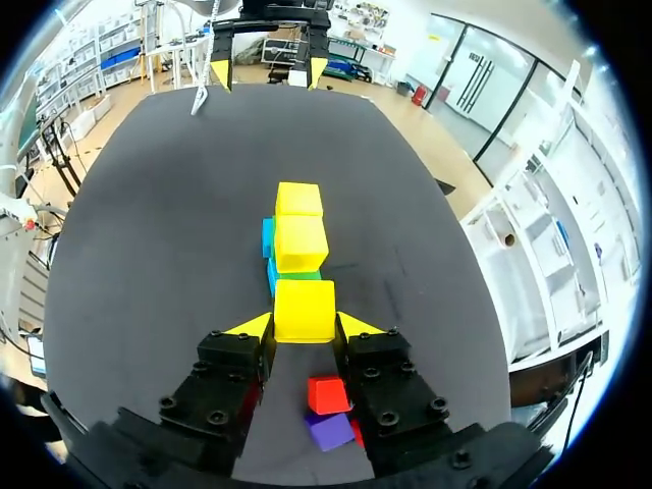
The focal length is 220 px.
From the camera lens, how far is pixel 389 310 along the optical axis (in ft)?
0.713

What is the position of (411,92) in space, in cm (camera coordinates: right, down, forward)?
(217.4, -317.5, 355.4)

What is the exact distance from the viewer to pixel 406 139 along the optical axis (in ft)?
7.478

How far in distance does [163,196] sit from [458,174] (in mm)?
2976

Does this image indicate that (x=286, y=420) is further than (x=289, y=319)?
Yes

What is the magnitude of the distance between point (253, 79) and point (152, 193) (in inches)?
122.43

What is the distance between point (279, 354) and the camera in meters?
0.172

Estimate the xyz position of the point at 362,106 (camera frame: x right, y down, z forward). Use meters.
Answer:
(0.140, -0.362, 0.506)

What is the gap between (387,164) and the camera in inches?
14.41

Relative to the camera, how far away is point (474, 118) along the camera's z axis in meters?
2.486

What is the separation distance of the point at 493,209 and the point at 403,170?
4.469 ft

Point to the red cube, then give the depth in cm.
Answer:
[327,392], 13.6 cm

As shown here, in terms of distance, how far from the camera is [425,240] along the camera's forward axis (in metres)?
0.286

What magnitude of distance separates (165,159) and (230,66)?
0.599 feet

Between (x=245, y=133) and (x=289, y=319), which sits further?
(x=245, y=133)

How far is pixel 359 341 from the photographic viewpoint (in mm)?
77

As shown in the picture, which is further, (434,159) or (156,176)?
(434,159)

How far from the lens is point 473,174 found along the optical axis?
2.403m
